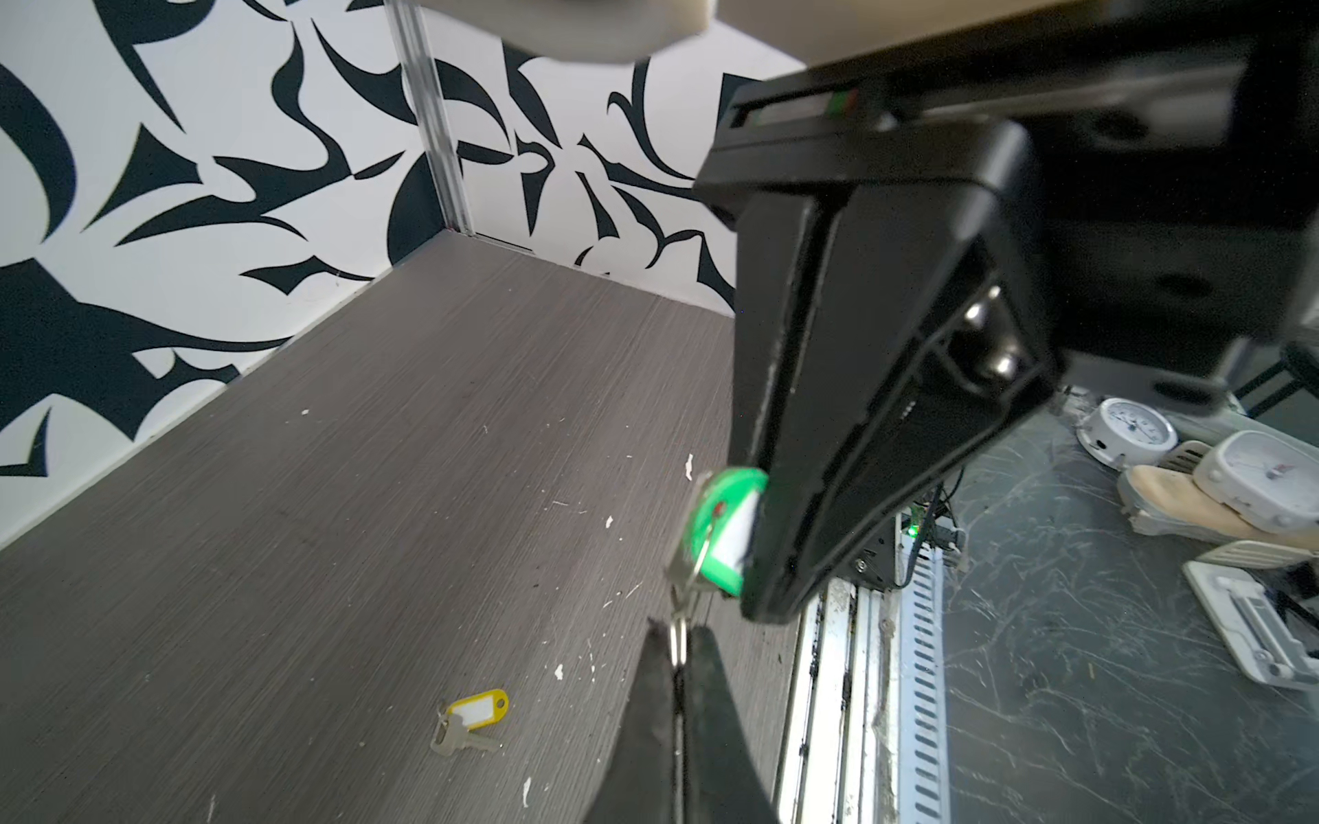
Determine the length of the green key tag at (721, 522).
2.2 centimeters
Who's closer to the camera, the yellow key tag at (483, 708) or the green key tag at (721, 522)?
the green key tag
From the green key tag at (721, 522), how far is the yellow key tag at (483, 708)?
39.0 centimeters
